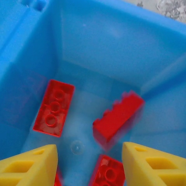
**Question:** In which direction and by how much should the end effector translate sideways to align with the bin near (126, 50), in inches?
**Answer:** right 1.6 in

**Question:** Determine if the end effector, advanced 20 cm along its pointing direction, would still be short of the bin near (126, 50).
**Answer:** no

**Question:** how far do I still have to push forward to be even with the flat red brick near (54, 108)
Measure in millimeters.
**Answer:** 84 mm

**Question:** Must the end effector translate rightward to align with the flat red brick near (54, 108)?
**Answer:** no

